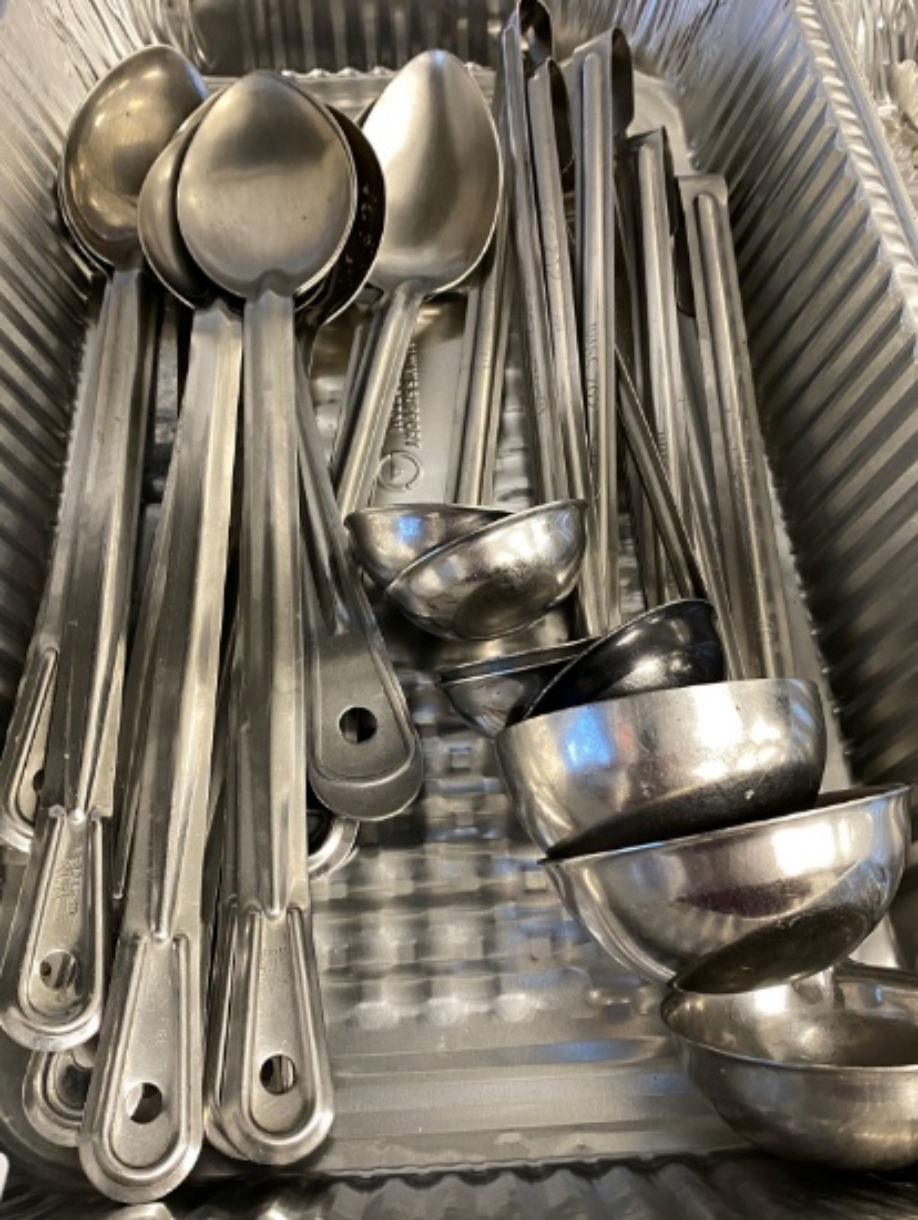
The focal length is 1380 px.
### Estimate, in the real 3D scene, the distance from the silver kitchen tool seen at (267,580) to the spot at pixel (433,1039).
roughly 14.3 centimetres

### Find the distance between the silver kitchen tool seen at (267,580) and the camera.
roughly 41.1 centimetres

### How far off is the spot at pixel (837,675) from the spot at pixel (845,176)?
roughly 16.7 centimetres

### Estimate the distance between the camera and the spot at pixel (433,1039).
roughly 40.1 centimetres

### How far back from the lens is the spot at pixel (837,675)?
roughly 45.7 centimetres

### Estimate the camera's range to the spot at pixel (845,176).
roughly 46.4 centimetres

### Does the spot at pixel (794,47) sit beyond the 20 centimetres mark from the camera? (yes/no)
yes

